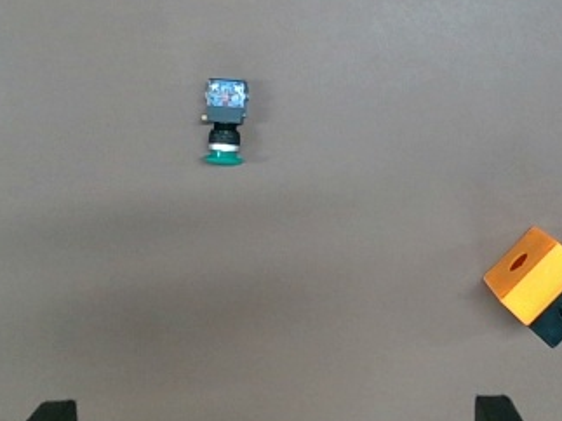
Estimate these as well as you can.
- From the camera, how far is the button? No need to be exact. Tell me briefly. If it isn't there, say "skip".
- Looking through the camera, the button is about 62 centimetres away.
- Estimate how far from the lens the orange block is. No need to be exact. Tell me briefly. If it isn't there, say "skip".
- The orange block appears at a camera distance of 57 centimetres.
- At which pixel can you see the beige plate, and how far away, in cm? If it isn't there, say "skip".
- skip
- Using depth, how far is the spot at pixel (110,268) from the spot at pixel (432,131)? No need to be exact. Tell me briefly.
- Straight-line distance, the spot at pixel (110,268) to the spot at pixel (432,131): 34 centimetres.
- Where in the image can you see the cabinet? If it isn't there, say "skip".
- skip
